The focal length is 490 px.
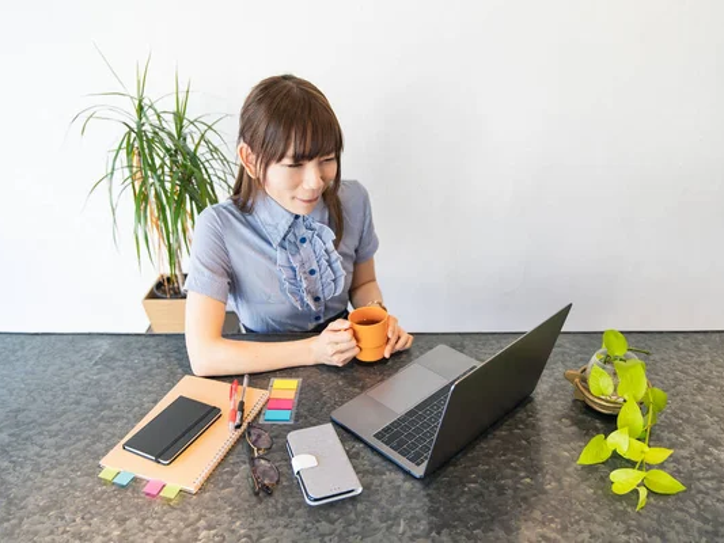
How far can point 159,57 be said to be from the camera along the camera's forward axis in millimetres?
1697

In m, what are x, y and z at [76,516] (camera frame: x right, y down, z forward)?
(-0.44, 0.38, 0.75)

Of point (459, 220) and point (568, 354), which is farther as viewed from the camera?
point (459, 220)

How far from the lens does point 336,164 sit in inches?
46.8

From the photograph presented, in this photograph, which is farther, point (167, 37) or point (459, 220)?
point (459, 220)

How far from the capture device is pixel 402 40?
1.68 m

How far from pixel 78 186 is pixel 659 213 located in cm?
231

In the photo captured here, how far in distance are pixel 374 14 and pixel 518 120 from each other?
0.64 metres

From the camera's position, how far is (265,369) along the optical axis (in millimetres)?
1077

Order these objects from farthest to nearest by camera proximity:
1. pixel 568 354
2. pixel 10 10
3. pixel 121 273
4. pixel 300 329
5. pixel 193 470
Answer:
pixel 121 273 > pixel 10 10 > pixel 300 329 > pixel 568 354 > pixel 193 470

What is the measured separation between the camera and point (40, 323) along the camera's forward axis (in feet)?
7.28

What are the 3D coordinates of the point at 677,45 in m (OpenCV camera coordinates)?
(1.08, -0.77, 1.71)

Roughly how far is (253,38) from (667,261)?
1865 mm

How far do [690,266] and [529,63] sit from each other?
44.6 inches

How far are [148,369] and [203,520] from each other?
1.47 feet

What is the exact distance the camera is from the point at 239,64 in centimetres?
171

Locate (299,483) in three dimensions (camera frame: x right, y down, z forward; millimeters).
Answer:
(-103, 350, 802)

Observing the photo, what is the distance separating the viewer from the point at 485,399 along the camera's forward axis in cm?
83

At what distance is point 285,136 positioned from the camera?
1.07 metres

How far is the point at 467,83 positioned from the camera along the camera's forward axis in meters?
1.76

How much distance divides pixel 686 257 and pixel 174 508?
2.15 metres

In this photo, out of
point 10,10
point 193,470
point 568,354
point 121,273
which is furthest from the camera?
point 121,273
